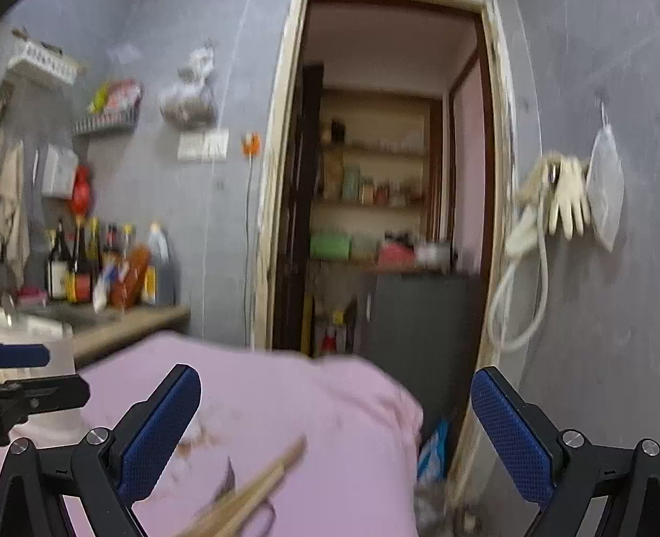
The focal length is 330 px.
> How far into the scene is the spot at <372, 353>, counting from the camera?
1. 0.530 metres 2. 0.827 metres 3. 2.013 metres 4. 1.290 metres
4
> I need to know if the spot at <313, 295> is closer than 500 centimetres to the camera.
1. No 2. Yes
2
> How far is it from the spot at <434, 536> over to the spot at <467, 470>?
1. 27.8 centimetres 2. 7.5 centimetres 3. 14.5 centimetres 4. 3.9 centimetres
1
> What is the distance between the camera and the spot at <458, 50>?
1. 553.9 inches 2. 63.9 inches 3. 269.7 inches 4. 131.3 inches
2
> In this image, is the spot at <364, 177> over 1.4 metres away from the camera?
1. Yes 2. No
1
